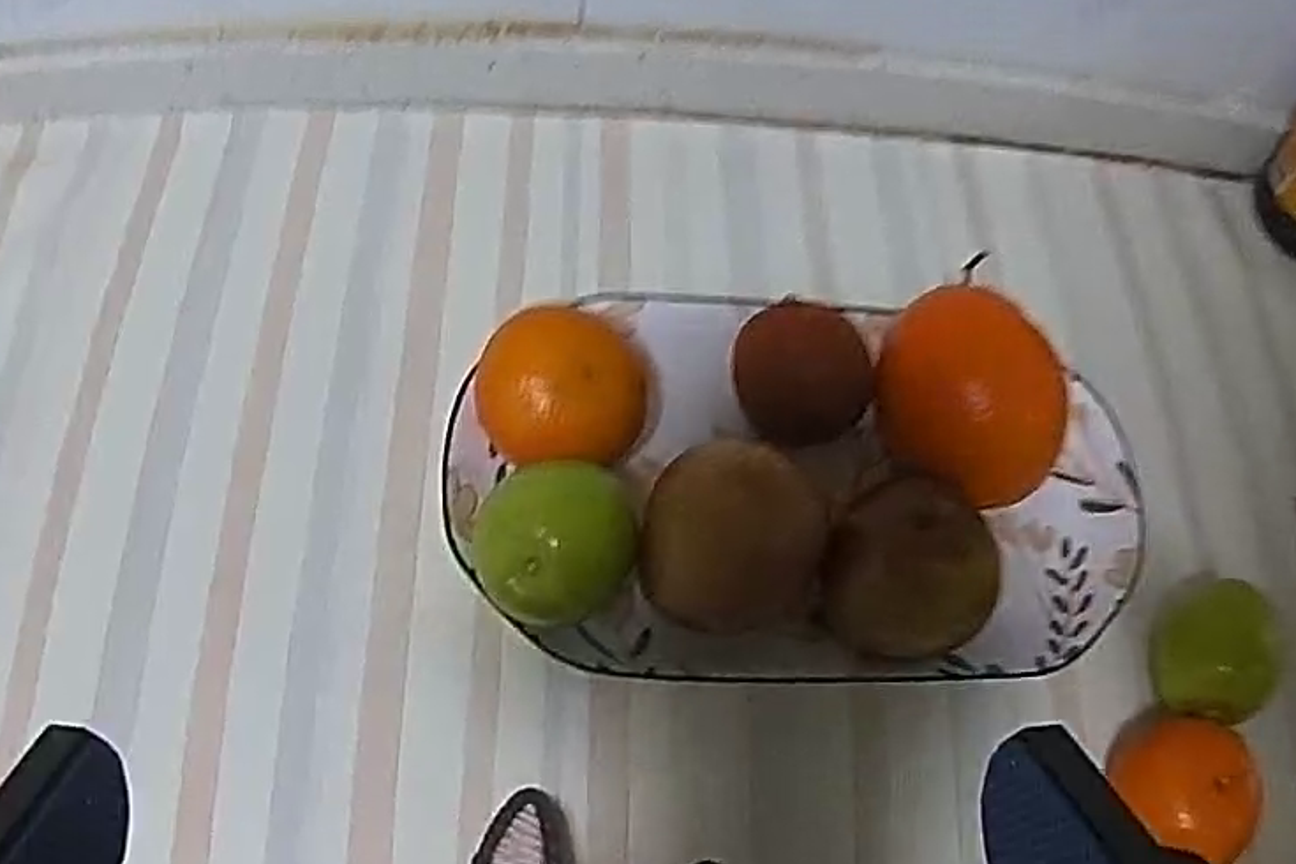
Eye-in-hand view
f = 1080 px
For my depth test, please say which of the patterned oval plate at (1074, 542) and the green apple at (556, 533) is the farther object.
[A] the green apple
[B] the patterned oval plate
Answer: [B] the patterned oval plate
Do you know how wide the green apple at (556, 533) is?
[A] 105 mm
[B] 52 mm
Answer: [B] 52 mm
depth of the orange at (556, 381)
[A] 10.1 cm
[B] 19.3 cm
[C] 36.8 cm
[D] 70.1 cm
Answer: [C] 36.8 cm
